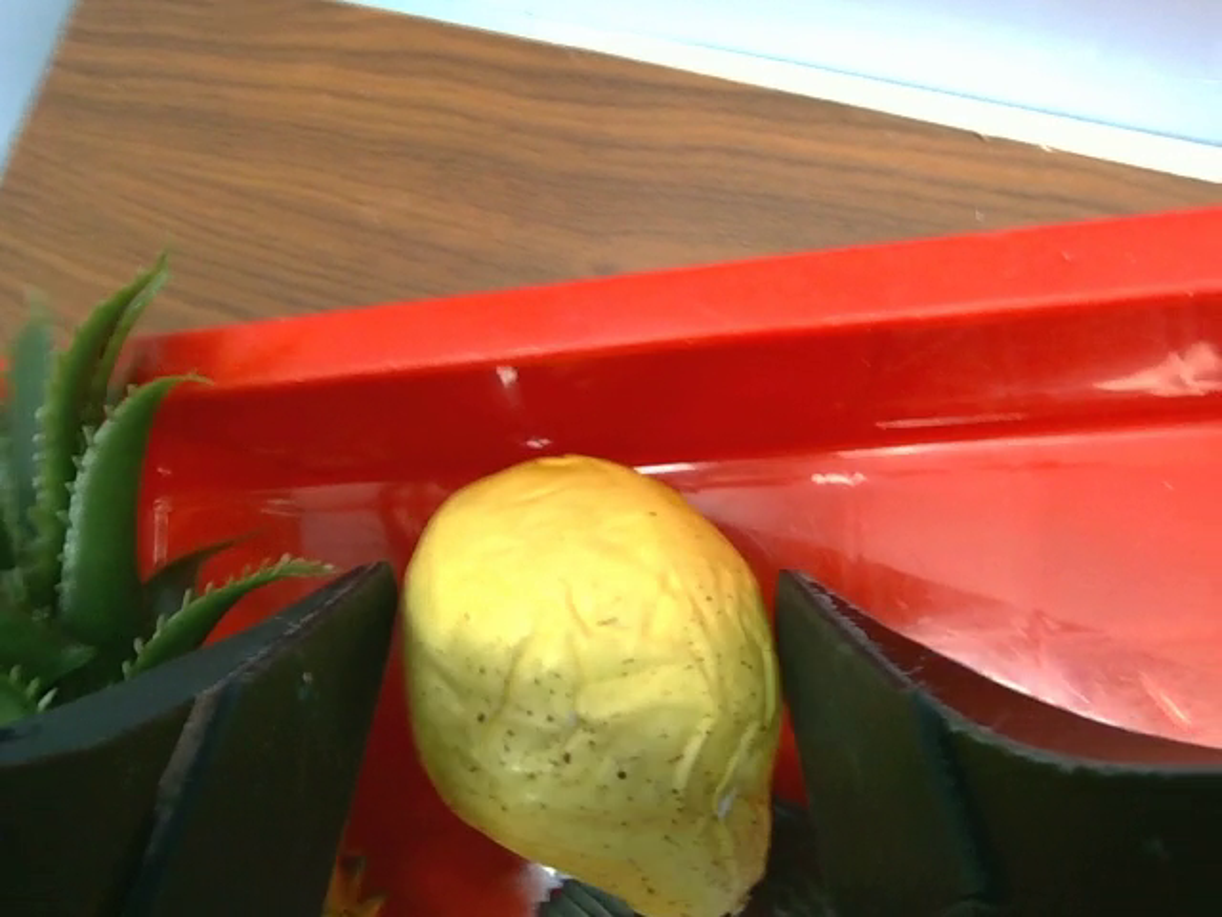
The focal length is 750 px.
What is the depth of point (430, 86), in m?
0.229
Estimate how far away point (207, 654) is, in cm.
9.7
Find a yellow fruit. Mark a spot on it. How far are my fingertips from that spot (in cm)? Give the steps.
Where the fingertips would meet: at (582, 587), depth ≈ 14.8 cm
Yellow fruit: at (592, 660), depth ≈ 11.2 cm
Ahead = object depth − fingertip depth = 11.2 − 14.8 = -3.6 cm
Right of the fingertips ≈ 0.4 cm
Down from the fingertips ≈ 0.5 cm
Distance = √(ahead² + right² + down²) = √((-3.6)² + 0.4² + 0.5²) = 3.7 cm
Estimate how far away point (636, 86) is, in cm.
21.4
